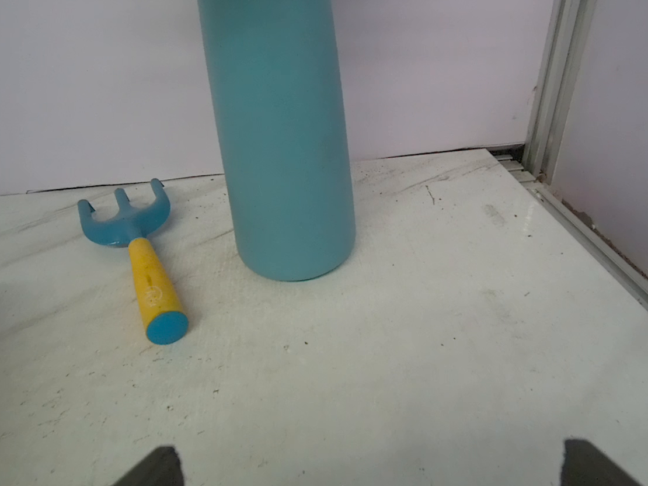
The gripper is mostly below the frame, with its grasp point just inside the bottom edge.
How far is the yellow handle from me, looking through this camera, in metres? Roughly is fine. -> 0.25
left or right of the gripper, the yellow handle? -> left
